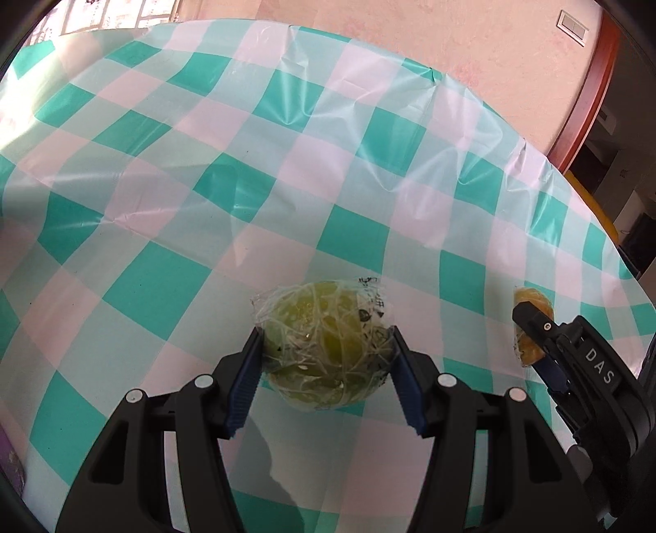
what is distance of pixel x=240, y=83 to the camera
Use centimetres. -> 19.5
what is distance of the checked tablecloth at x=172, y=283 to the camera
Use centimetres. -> 13.5
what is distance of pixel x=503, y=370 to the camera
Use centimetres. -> 16.9
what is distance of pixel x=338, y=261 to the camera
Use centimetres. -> 19.2
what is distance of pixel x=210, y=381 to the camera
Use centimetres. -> 7.0
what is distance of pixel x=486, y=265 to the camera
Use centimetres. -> 22.1
